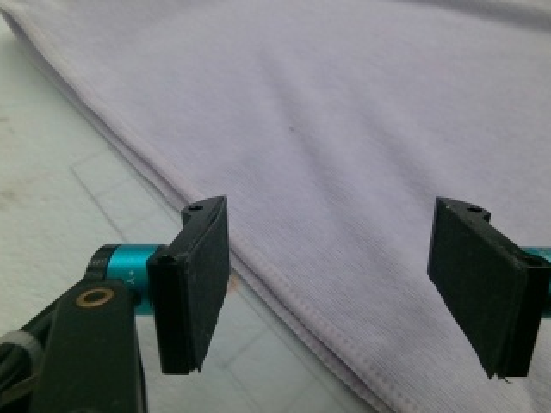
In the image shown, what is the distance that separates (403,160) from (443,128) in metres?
0.039

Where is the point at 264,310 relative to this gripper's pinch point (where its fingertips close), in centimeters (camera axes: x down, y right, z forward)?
(3.1, -2.0, 2.6)

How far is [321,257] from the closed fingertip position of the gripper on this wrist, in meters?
0.043

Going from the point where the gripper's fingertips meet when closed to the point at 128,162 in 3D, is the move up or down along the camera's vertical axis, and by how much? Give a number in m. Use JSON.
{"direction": "up", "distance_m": 0.028}

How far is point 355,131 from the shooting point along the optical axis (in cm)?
20.0

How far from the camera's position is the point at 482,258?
0.255 ft

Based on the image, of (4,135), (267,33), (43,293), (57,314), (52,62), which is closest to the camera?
(57,314)

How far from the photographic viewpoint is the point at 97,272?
0.262 feet

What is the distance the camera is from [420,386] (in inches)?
4.87

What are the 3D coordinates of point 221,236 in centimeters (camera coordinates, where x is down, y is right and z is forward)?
(0.8, -1.4, 9.5)

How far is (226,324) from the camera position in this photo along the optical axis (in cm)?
13.6

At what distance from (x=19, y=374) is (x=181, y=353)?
0.026m

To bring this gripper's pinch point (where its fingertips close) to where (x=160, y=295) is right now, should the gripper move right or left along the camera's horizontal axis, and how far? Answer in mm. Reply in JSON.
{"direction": "left", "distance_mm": 37}

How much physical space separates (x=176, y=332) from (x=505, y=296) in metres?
0.064

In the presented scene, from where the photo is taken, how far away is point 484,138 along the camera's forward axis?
0.201 metres

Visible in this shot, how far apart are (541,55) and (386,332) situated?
249 mm

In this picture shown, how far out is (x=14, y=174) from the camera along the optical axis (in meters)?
0.174

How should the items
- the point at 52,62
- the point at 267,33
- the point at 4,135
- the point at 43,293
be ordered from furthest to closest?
1. the point at 267,33
2. the point at 52,62
3. the point at 4,135
4. the point at 43,293

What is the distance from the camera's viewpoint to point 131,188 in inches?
6.78

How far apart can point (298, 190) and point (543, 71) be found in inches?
8.08

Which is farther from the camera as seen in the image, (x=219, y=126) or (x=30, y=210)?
(x=219, y=126)

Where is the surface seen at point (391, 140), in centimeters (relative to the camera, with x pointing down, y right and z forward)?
(-3.5, 6.2, 19.7)

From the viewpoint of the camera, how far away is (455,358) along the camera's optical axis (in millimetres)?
130

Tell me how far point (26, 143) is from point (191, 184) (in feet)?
0.282

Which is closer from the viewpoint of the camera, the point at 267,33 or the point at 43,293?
the point at 43,293

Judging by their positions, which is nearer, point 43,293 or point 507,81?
point 43,293

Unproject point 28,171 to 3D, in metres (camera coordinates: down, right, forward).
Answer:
(-0.016, -0.113, 0.176)
